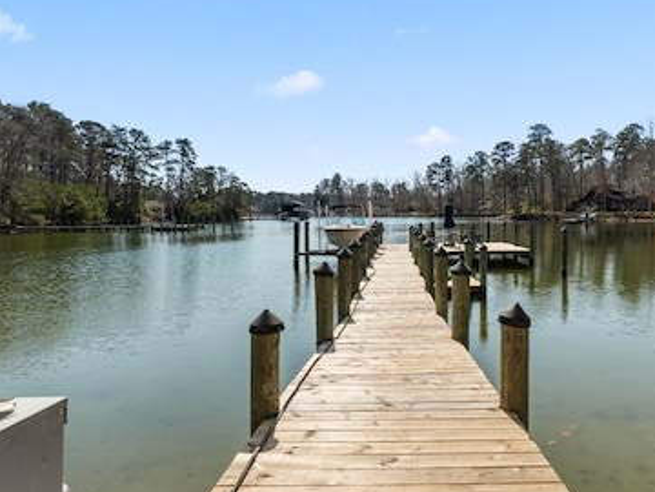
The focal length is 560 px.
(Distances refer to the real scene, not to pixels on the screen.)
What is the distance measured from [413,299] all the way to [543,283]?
8.85 metres

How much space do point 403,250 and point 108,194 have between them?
177 feet

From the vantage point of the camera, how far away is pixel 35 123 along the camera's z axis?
56.1 metres

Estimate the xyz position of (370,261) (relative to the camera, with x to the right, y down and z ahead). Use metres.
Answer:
(1.38, 0.47, 17.18)

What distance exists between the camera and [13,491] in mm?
1400

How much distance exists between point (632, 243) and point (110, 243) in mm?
32262

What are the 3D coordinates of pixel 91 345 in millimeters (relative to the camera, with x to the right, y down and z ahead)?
(-4262, 1814, 11286)

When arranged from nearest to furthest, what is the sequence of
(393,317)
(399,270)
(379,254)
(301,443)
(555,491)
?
(555,491)
(301,443)
(393,317)
(399,270)
(379,254)

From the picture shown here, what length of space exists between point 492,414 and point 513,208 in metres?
73.8

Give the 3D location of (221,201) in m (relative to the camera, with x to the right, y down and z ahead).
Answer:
(-13.22, -5.82, 75.20)

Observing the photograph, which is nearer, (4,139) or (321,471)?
(321,471)

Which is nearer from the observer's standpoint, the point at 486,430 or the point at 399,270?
the point at 486,430

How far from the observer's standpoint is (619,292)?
15.3 metres

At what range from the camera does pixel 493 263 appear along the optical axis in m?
22.7

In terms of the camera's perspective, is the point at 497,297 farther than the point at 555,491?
Yes

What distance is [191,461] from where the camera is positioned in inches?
244

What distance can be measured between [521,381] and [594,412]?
3.03 meters

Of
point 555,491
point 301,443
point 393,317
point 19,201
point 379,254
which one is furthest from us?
point 19,201

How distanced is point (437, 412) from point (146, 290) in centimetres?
1458

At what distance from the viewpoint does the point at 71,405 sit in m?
8.17

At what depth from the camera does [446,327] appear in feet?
26.9

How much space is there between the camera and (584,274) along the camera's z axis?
63.0 ft

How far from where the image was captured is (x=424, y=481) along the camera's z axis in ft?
11.5
